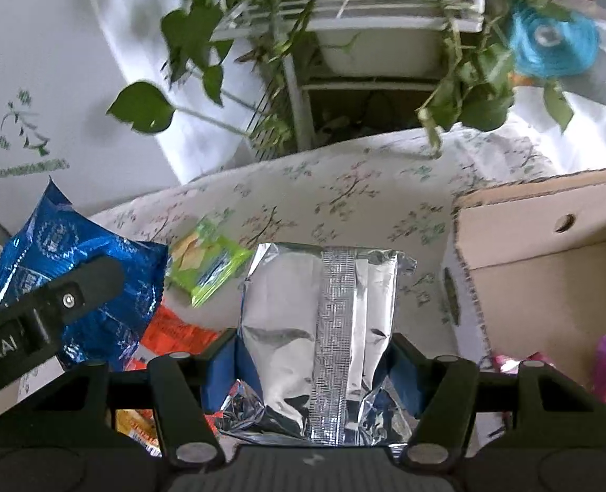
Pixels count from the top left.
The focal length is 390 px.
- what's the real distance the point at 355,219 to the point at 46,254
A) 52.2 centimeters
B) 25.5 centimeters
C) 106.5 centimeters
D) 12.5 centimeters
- B)
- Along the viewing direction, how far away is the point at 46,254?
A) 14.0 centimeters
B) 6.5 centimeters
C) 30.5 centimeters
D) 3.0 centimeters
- A)
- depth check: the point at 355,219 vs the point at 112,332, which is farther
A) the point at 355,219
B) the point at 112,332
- A)
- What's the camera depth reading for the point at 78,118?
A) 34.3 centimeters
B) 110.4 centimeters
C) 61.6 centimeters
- A)
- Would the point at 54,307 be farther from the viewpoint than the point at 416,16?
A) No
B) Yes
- A)
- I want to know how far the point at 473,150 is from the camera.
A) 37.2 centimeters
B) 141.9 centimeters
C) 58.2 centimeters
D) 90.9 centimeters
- A)
